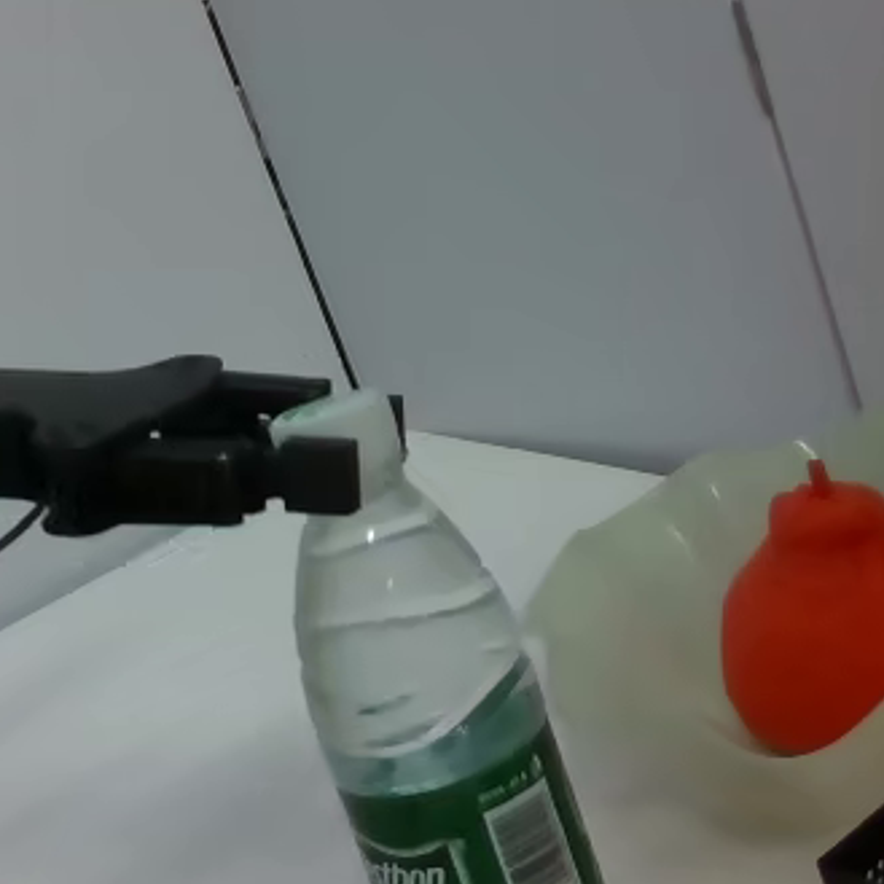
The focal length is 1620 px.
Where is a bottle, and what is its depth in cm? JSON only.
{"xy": [420, 675], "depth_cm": 40.8}
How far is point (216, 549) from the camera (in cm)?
93.2
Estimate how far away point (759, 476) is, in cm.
61.6
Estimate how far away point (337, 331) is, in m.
1.024
